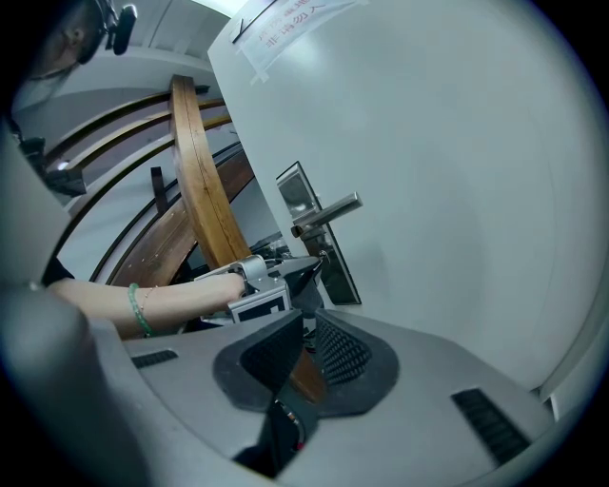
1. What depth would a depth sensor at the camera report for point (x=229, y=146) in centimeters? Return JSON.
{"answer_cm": 237.1}
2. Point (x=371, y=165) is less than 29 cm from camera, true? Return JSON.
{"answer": true}
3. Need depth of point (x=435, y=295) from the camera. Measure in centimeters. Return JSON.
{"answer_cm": 20.6}
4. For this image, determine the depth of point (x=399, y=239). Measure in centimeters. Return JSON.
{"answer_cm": 21.9}
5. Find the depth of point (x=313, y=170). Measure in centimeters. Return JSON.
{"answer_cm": 25.9}
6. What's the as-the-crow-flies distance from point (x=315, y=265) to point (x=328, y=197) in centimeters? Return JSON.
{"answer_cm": 12.9}
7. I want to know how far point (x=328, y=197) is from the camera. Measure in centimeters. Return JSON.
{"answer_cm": 26.2}
